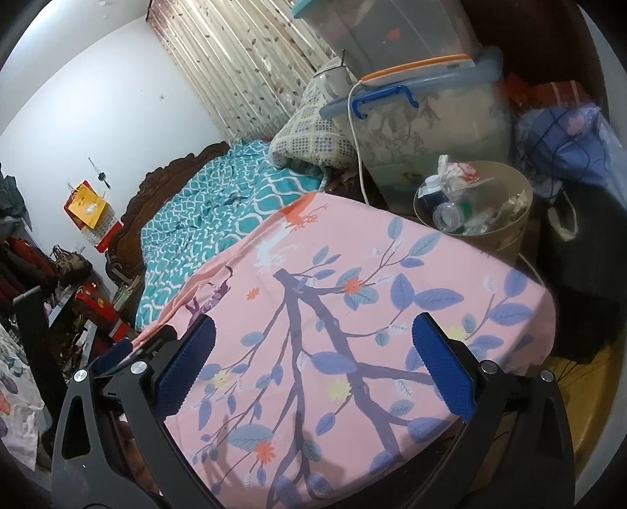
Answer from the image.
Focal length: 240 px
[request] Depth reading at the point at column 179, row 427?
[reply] 26cm.
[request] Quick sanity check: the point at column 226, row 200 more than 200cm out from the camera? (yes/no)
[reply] No.
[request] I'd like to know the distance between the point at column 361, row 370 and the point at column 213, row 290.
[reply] 43cm.
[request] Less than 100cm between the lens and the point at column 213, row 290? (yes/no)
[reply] Yes.
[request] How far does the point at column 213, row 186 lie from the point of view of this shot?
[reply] 188cm.
